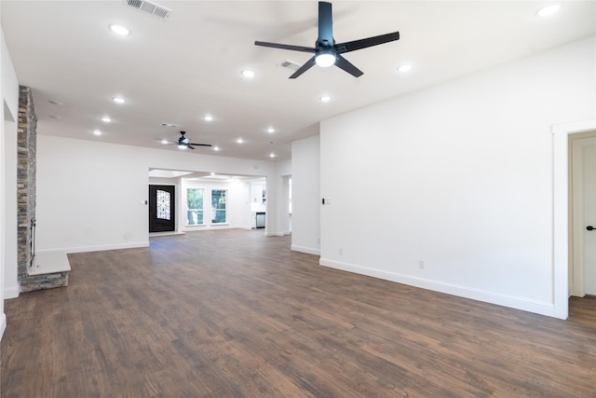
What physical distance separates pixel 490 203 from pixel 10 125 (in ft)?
20.1

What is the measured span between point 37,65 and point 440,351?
17.4 feet

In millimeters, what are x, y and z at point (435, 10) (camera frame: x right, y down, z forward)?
(1187, -1625, 2539)

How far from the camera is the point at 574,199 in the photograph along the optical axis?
399 cm

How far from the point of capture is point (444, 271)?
13.3 feet

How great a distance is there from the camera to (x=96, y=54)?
3.23 meters

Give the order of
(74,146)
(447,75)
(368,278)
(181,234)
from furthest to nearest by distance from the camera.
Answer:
1. (181,234)
2. (74,146)
3. (368,278)
4. (447,75)

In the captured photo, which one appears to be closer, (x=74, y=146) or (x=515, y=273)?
(x=515, y=273)

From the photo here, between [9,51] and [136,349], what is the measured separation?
3.43 metres

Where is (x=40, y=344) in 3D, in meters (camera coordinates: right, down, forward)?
(-2.32, 1.31, 2.64)

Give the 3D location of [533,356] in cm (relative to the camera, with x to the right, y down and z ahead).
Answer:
(192, 129, 240)

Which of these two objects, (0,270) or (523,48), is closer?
(0,270)

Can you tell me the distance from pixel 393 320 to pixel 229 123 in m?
4.77

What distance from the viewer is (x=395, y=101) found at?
182 inches

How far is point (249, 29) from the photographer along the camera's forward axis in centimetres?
279

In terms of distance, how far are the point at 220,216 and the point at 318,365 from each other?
42.3ft

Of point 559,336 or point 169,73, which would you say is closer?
point 559,336

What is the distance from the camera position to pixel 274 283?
4.61 meters

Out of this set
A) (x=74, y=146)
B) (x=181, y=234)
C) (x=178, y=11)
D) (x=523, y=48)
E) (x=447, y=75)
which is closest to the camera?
(x=178, y=11)

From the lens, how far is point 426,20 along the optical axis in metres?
2.68

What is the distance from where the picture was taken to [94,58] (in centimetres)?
331

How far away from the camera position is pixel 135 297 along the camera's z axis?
13.0 feet

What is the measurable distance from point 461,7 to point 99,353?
4260 millimetres
